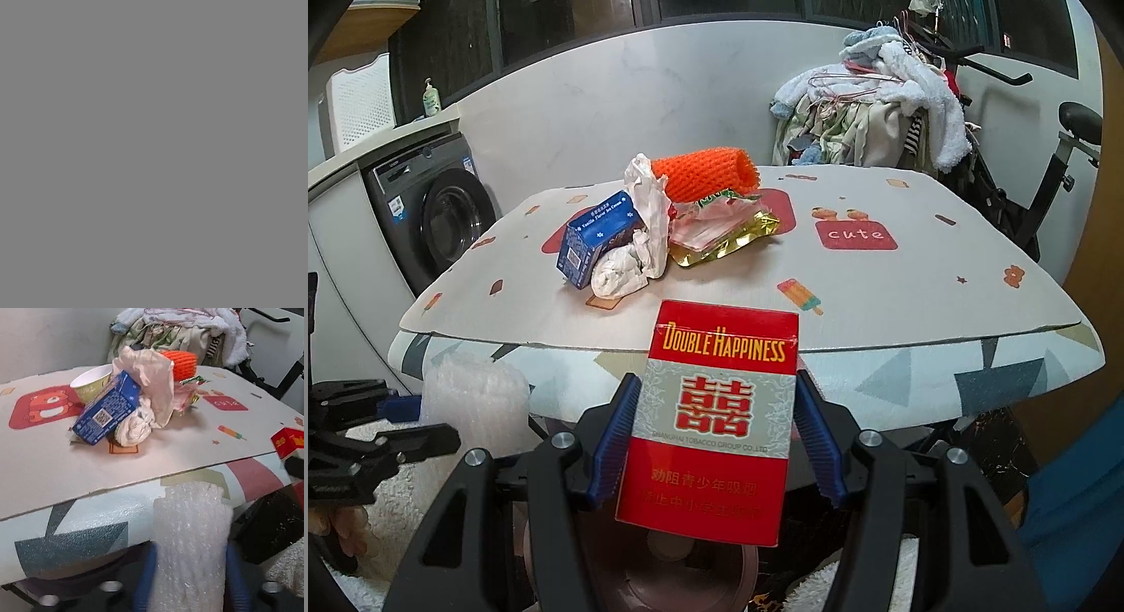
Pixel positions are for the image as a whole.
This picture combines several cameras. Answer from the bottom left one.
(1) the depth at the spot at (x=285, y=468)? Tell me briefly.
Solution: From the viewpoint of this photo, the spot at (x=285, y=468) is 172 millimetres away.
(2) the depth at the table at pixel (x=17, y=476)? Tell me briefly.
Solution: From the viewpoint of this photo, the table at pixel (x=17, y=476) is 230 millimetres away.
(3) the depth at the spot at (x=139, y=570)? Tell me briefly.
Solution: From the viewpoint of this photo, the spot at (x=139, y=570) is 87 millimetres away.
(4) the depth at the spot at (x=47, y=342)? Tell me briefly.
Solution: From the viewpoint of this photo, the spot at (x=47, y=342) is 962 millimetres away.
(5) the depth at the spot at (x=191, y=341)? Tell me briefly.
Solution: From the viewpoint of this photo, the spot at (x=191, y=341) is 849 millimetres away.
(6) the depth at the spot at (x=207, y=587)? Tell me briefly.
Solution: From the viewpoint of this photo, the spot at (x=207, y=587) is 92 millimetres away.
